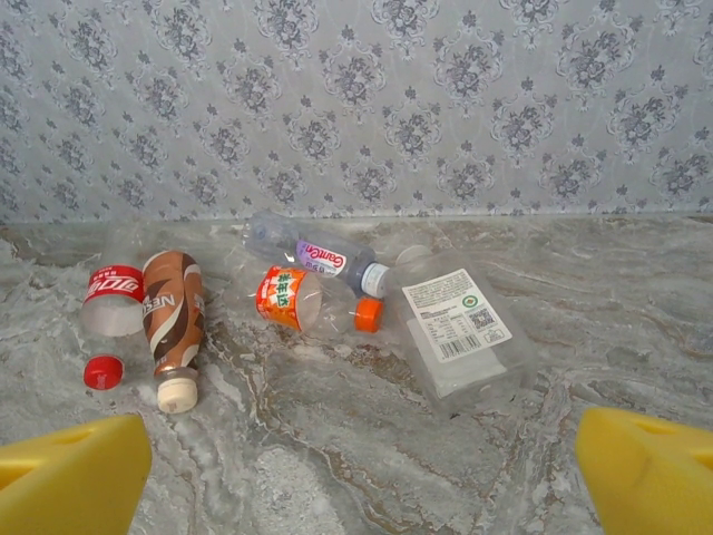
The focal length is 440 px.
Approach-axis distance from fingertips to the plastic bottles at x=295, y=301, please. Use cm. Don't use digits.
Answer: twenty-seven centimetres
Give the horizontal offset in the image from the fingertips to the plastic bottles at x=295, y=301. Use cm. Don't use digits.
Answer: left: six centimetres
